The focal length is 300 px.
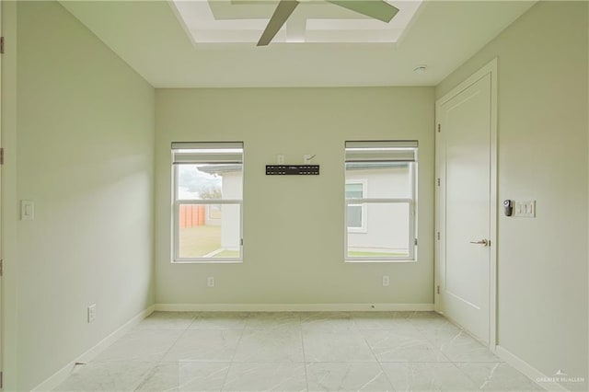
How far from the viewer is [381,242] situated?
3729mm

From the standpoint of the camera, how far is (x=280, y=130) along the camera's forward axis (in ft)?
11.8

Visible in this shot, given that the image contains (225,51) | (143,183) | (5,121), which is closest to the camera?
(5,121)

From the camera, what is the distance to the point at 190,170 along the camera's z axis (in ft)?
12.2

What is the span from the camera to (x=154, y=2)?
2.09 meters

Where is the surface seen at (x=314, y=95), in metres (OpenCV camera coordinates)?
(0.24, -1.22, 3.61)

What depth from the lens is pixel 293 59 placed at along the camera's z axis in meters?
2.89

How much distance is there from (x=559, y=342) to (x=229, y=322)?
279 centimetres

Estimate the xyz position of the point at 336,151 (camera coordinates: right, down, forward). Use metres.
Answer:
(0.51, -0.54, 3.60)

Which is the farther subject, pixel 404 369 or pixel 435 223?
pixel 435 223

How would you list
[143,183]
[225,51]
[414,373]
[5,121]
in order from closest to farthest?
1. [5,121]
2. [414,373]
3. [225,51]
4. [143,183]

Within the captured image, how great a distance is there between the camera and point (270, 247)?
360 cm

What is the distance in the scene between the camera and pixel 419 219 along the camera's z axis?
3.61 meters

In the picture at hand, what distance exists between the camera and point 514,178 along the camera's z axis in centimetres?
233

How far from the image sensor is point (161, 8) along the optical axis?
216cm

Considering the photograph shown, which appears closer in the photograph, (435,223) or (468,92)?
(468,92)

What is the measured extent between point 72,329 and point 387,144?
351 cm

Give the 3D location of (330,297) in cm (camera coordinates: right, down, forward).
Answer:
(44, 122, 359)

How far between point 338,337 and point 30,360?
92.3 inches

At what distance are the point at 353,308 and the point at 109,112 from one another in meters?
3.31

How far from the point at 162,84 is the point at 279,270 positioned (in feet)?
8.54

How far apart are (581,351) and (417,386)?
1009 mm
